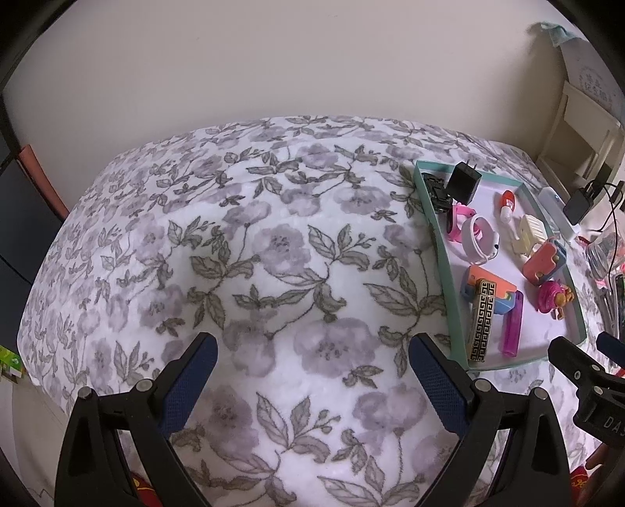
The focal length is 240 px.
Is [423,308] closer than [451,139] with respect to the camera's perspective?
Yes

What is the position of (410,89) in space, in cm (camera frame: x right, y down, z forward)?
(21.7, -39.2, 38.4)

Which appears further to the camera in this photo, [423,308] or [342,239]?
[342,239]

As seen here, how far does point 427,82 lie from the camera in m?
0.360

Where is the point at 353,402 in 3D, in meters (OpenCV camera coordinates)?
(0.037, 0.118, 0.184)

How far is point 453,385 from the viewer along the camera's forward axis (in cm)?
6.6

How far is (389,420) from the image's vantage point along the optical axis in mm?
171

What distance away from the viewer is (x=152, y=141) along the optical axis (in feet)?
1.752

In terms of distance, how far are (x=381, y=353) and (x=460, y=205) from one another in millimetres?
222

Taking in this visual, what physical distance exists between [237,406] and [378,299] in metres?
0.172

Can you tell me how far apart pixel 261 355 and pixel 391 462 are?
6.22 inches

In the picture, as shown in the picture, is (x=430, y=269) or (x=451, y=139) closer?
(x=430, y=269)

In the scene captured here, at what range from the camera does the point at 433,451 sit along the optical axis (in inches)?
5.80

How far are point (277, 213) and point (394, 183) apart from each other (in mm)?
176

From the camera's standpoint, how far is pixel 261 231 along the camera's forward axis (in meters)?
0.292

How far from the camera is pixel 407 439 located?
0.159 meters

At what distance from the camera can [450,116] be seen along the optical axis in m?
0.410
